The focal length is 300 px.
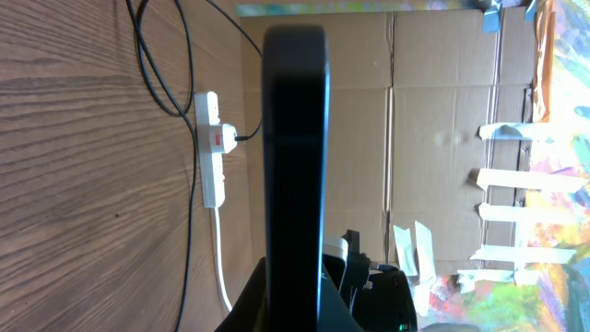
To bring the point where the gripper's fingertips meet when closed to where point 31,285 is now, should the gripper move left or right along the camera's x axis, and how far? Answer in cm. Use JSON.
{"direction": "left", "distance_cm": 17.9}

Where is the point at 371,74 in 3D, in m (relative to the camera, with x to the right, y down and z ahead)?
(0.223, -0.274, 0.887)

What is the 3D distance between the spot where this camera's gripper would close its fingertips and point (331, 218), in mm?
885

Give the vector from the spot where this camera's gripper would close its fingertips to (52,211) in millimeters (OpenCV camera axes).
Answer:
(-179, 0, 124)

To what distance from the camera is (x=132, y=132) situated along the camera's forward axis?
32.4cm

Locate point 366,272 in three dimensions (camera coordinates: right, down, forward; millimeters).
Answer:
(49, 74, 209)

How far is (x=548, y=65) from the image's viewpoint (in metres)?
0.868

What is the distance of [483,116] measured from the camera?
89.9 centimetres

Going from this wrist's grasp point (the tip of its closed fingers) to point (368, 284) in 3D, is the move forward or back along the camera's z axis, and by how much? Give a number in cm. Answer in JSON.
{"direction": "forward", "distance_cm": 18.7}

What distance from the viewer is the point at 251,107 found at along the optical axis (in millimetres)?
909

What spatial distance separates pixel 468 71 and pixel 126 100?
0.916 m

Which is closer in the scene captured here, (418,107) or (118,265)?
(118,265)

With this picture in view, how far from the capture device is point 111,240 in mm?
284

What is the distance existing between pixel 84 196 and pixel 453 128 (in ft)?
3.085

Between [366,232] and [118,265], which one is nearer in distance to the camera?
[118,265]

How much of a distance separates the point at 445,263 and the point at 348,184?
1.375 ft

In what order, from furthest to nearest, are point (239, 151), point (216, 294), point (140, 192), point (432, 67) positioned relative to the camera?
1. point (432, 67)
2. point (239, 151)
3. point (216, 294)
4. point (140, 192)

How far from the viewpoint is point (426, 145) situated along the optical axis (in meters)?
0.918

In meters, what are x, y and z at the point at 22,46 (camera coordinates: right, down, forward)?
(-0.184, -0.081, 0.200)

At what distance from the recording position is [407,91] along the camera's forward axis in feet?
2.928

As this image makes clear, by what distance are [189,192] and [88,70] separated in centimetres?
24.9

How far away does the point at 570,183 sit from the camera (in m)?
0.926

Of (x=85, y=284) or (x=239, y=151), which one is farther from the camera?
(x=239, y=151)

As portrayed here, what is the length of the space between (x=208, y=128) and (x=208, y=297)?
0.311 m

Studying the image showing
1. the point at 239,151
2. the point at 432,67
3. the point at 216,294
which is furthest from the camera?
the point at 432,67

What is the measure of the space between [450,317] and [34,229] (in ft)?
3.849

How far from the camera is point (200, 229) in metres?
0.517
